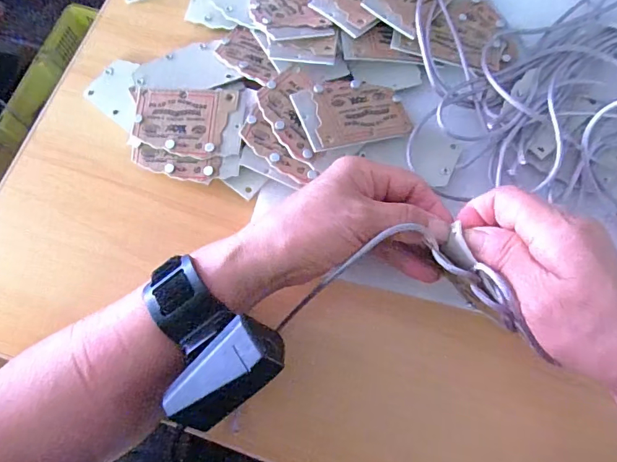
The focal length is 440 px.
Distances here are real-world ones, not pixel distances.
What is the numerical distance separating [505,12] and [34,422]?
1.476 ft

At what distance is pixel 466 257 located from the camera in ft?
0.842

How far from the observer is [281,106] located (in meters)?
0.323

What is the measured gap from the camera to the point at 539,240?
0.751ft

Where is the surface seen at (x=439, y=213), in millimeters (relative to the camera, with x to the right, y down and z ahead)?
(79, -11, 275)

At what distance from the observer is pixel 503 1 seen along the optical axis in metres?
0.379

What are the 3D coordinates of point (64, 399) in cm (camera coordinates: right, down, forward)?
(-13.6, 9.3, 23.4)

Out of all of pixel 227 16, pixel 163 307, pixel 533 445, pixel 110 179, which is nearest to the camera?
pixel 163 307

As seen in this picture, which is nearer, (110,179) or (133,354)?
(133,354)

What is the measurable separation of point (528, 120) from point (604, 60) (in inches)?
3.77

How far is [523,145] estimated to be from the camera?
12.88 inches

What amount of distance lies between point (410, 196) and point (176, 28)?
262mm

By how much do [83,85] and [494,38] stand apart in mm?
341

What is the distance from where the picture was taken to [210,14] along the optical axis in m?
0.373

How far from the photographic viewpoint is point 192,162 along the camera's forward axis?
1.042 feet

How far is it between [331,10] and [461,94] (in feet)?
0.399

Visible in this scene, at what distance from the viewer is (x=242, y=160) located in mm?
320

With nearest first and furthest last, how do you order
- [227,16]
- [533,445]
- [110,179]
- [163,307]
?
[163,307] → [533,445] → [110,179] → [227,16]

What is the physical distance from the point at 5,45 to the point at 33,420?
4.113 feet

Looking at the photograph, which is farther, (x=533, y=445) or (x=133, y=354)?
(x=533, y=445)

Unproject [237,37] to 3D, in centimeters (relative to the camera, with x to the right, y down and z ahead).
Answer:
(-6.1, -16.5, 36.0)

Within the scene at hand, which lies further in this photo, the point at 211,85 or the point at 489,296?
the point at 211,85

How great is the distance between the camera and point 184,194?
32.5cm
